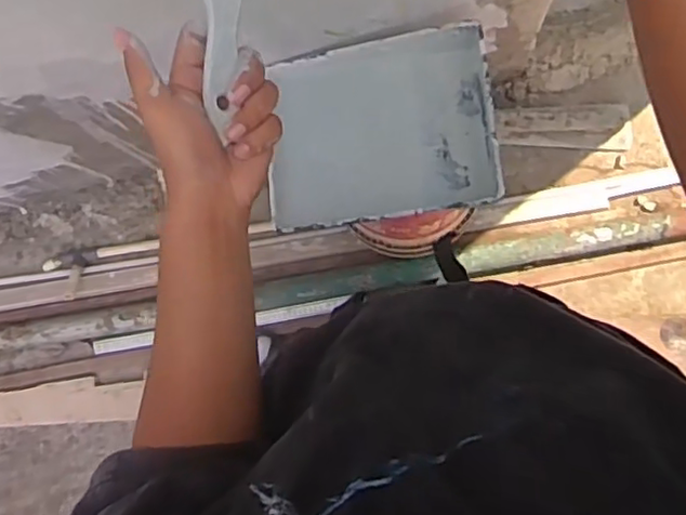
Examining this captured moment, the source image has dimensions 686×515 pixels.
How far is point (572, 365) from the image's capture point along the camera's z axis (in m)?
0.398

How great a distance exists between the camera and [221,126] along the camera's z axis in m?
0.477

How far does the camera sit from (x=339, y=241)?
159.6 cm

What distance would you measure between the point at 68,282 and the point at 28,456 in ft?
1.445

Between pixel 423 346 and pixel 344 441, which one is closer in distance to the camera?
pixel 344 441

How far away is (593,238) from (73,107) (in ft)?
3.593

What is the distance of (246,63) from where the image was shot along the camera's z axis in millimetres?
480

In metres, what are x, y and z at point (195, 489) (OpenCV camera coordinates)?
(-0.091, 0.143, 0.421)

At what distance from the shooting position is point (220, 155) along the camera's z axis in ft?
1.540

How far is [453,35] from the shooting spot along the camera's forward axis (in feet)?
3.500

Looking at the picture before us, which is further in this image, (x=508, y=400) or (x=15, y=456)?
(x=15, y=456)

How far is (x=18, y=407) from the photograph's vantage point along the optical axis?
1.636m

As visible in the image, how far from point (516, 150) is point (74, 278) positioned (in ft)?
3.559

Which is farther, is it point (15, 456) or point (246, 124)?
point (15, 456)

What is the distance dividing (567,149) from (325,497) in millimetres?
1419

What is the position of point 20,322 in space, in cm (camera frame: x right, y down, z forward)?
(-77.7, 15.7, 164.8)

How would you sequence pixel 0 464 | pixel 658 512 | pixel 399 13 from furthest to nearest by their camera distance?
pixel 0 464
pixel 399 13
pixel 658 512

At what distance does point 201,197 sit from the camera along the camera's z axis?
1.509ft

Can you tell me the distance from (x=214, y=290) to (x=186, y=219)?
0.178 feet

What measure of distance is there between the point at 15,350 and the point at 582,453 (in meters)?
1.620

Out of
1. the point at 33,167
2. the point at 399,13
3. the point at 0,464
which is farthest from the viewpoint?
the point at 0,464

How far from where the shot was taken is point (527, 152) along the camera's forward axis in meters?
1.592

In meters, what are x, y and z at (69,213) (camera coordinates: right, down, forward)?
(-0.680, -0.109, 1.704)
